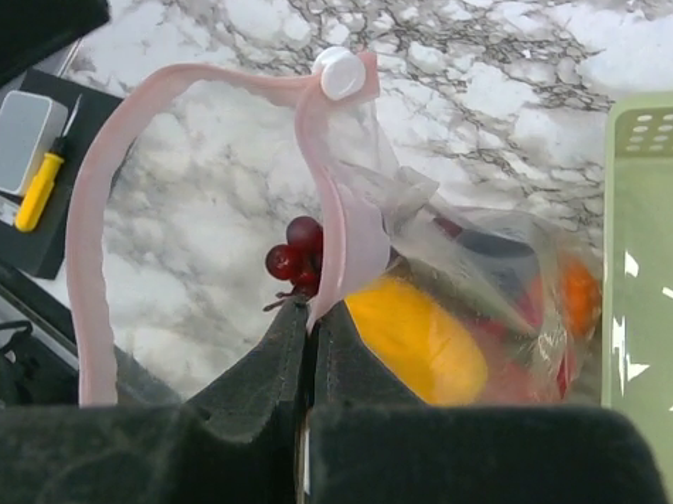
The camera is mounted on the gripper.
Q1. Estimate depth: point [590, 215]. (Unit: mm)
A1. approx. 411 millimetres

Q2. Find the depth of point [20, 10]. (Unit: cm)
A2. approx. 16.4 centimetres

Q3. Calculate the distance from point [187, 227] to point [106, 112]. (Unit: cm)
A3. approx. 15.1 centimetres

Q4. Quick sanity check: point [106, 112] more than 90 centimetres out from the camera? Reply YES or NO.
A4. NO

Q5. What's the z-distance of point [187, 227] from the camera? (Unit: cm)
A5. approx. 53.0 centimetres

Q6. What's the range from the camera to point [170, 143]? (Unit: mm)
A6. approx. 554 millimetres

